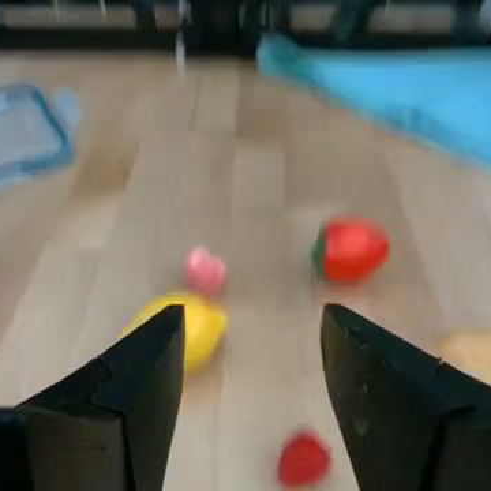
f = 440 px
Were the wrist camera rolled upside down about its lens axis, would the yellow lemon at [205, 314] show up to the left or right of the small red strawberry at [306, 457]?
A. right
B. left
A
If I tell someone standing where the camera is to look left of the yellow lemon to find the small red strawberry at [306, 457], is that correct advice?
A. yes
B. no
B
